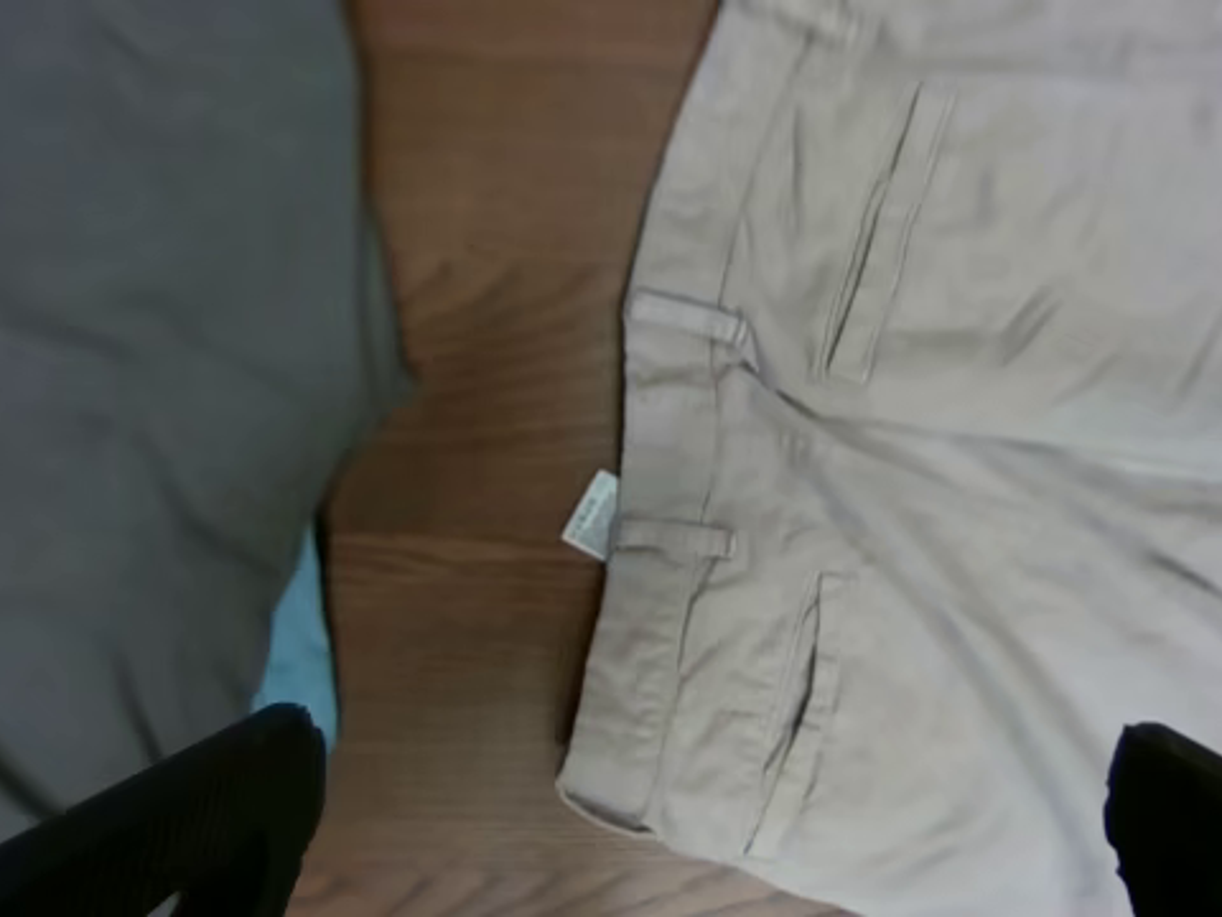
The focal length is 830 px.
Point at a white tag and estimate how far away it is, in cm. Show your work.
Position in the image: (584, 533)
Edges: (583, 548), (617, 479)
Apparent size = sqrt((617 - 583)^2 + (548 - 479)^2) = 77 px
Actual size ≈ 3.5 cm
Depth = focal length * actual size / apparent size = 830 * 3.5 / 77 = 37.7 cm
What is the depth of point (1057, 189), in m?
0.387
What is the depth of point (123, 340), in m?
0.318
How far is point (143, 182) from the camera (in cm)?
31.5
